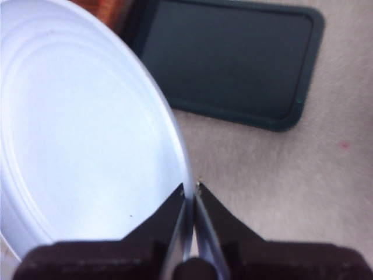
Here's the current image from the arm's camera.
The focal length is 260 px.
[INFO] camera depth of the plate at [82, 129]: 16.8 cm
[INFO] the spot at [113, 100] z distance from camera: 15.1 cm
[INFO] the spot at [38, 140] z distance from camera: 18.6 cm
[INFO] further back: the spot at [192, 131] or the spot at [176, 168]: the spot at [192, 131]
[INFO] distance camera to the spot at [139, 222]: 16.7 cm
